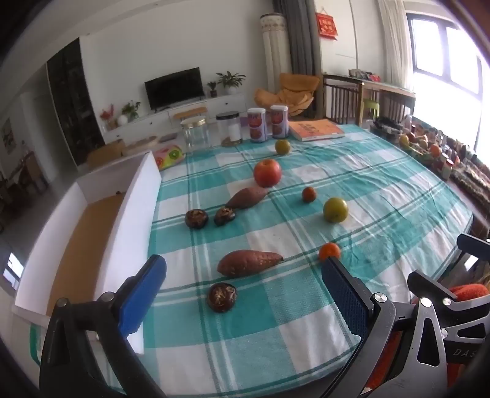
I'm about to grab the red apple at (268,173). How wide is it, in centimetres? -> Close to 6.7 cm.
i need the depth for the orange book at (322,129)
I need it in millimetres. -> About 657 mm.
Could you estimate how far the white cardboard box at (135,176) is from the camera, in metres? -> Estimated at 0.367 m.
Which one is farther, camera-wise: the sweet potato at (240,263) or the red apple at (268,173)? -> That's the red apple.
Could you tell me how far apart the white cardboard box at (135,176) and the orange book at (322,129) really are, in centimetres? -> Roughly 66.3 cm.
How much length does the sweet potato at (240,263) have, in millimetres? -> Looks like 99 mm.
